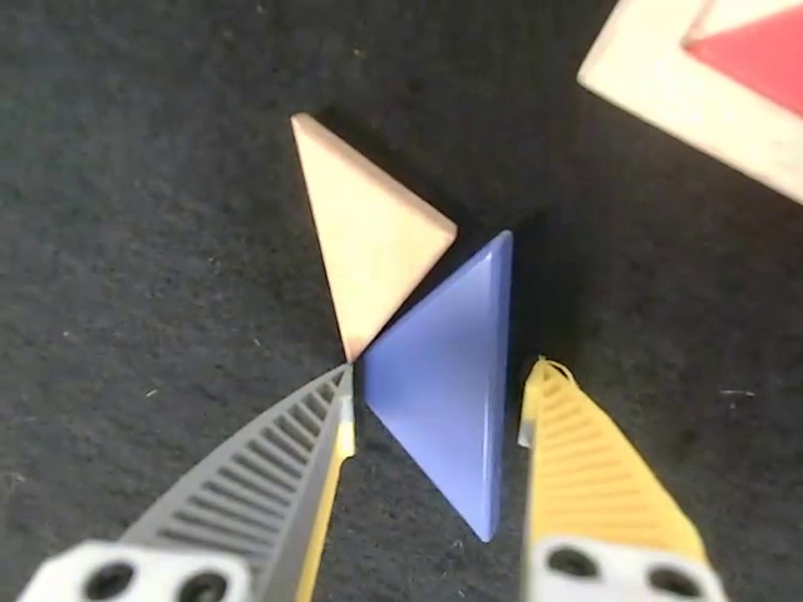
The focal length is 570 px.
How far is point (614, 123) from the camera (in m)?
0.098
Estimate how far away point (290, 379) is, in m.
0.128
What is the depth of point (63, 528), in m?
0.152
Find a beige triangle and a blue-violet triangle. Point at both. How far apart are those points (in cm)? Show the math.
Beige triangle: at (364, 240), depth ≈ 10.9 cm
Blue-violet triangle: at (446, 390), depth ≈ 11.3 cm
Difference across the image ≈ 3.3 cm
Depth difference = 11.3 - 10.9 = 0.4 cm
Distance = sqrt(difference across the image^2 + depth difference^2) = sqrt(3.3^2 + 0.4^2) = 3.3 cm
